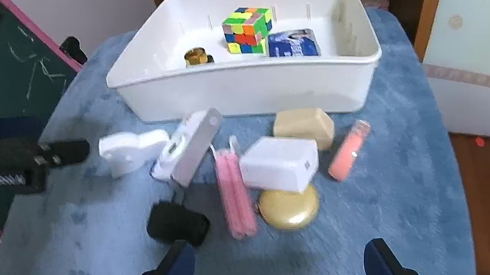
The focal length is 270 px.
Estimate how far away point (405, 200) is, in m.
0.240
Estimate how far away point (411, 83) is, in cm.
31.7
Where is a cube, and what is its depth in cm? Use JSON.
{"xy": [248, 26], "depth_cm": 33.4}
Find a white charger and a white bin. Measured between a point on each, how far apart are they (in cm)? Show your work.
White charger: pixel (275, 163), depth ~ 22.5 cm
White bin: pixel (150, 75), depth ~ 25.3 cm
Difference in the image plane ~ 16.5 cm
Depth difference = 25.3 - 22.5 = 2.8 cm
Total distance = sqrt(difference in the image plane**2 + depth difference**2) = sqrt(16.5**2 + 2.8**2) = 16.7 cm
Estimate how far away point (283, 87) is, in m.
0.267
